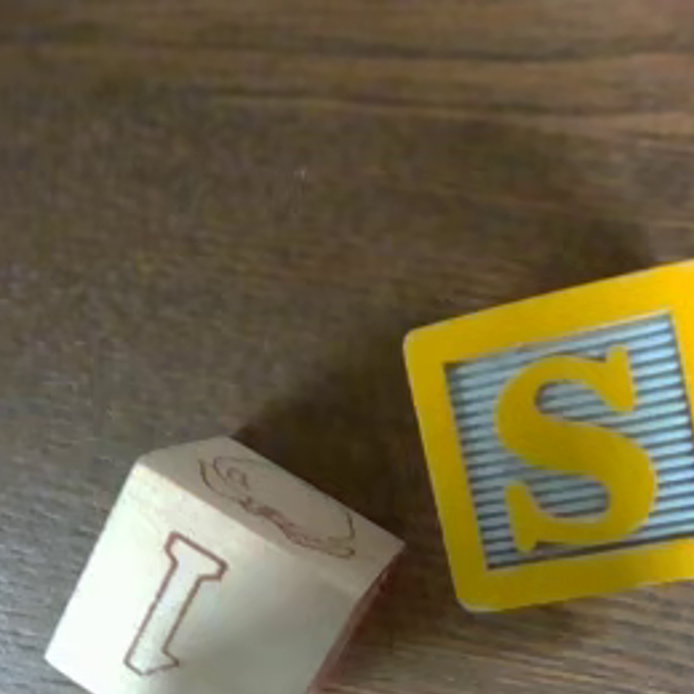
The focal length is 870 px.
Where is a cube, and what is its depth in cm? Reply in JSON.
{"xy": [233, 575], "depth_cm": 9.8}
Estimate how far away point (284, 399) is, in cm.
12.8
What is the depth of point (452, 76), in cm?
11.6
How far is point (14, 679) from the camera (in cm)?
14.7
